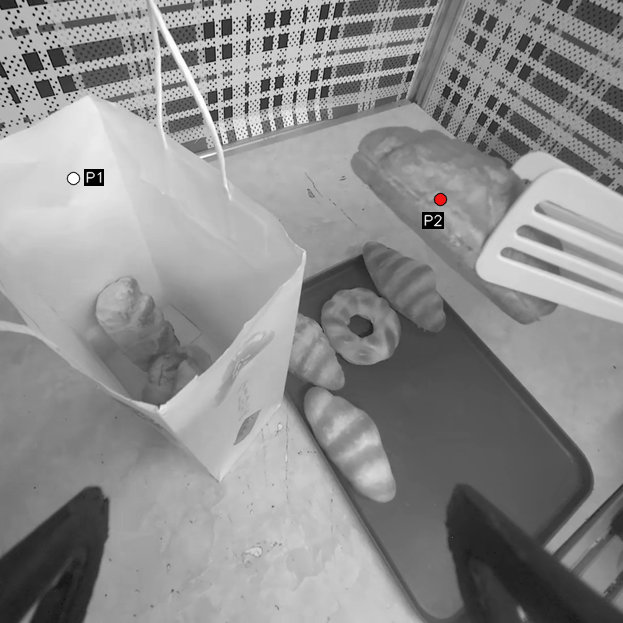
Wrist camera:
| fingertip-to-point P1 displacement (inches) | 6 to the left, then 2 up, then 9 forward |
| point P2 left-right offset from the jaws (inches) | 3 to the right |
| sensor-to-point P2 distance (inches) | 6 |
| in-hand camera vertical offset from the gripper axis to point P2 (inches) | 2 up |
